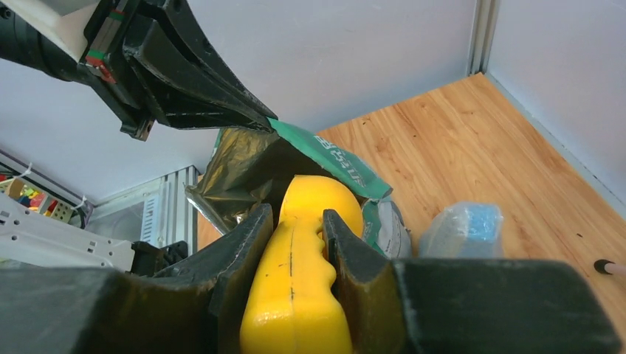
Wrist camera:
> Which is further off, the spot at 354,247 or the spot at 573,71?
The spot at 573,71.
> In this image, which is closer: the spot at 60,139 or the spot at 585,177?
The spot at 585,177.
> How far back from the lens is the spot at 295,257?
~3.7 inches.
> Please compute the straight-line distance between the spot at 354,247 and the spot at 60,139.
~30.5 inches.
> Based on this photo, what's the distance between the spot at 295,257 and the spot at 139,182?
~32.5 inches.
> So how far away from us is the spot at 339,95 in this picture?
~28.5 inches.
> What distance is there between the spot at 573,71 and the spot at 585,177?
~6.9 inches.
